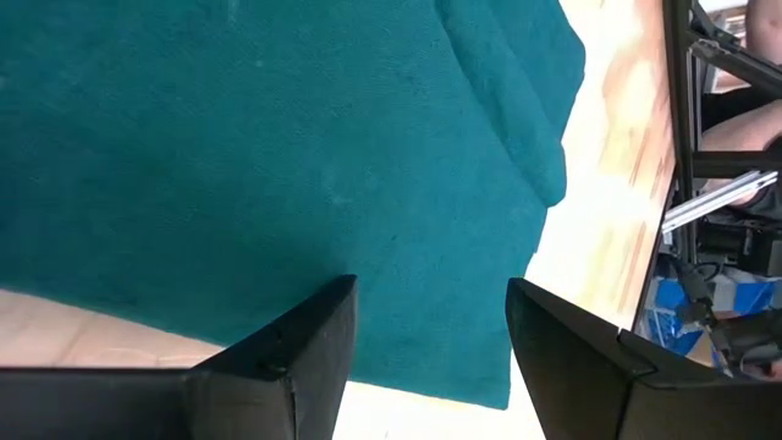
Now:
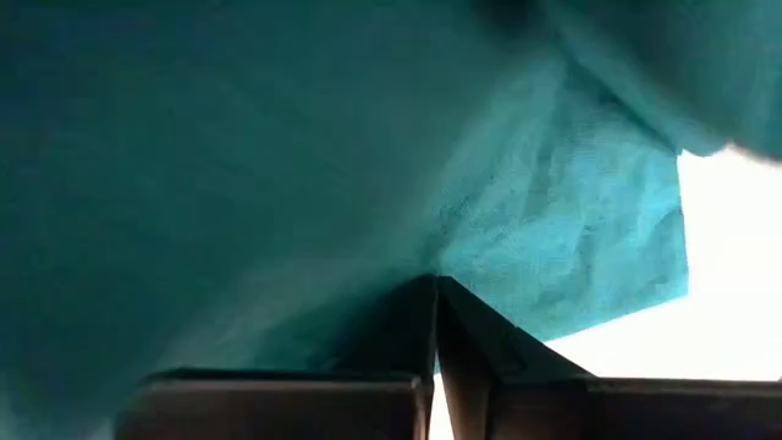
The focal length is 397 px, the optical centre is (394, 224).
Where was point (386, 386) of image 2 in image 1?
on the gripper
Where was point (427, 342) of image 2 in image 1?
on the gripper
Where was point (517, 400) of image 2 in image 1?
on the gripper
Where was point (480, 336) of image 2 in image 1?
on the gripper
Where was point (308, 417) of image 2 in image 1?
on the gripper
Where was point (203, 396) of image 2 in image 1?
on the gripper
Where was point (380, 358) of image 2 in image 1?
on the gripper
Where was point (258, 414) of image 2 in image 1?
on the gripper
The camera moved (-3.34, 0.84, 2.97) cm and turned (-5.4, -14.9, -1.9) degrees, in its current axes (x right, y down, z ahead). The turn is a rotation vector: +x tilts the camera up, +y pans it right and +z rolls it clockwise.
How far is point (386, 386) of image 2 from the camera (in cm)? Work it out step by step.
In image 1: it moves with the camera, so can't triangulate
Depth ≈ 3.5 cm
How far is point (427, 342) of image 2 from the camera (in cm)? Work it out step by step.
In image 1: it moves with the camera, so can't triangulate
Depth ≈ 6.8 cm
